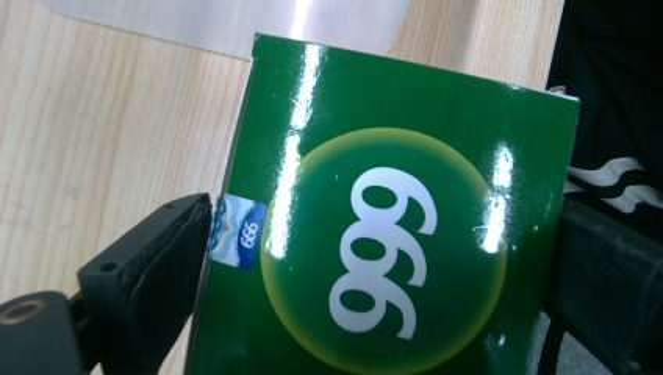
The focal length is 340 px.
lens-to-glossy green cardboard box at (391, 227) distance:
3.0 inches
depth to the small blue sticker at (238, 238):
2.9 inches
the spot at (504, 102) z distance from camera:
3.0 inches
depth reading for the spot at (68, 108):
6.1 inches
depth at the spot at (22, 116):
6.1 inches
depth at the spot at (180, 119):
6.1 inches
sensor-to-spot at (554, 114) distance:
2.9 inches
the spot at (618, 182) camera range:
10.1 inches
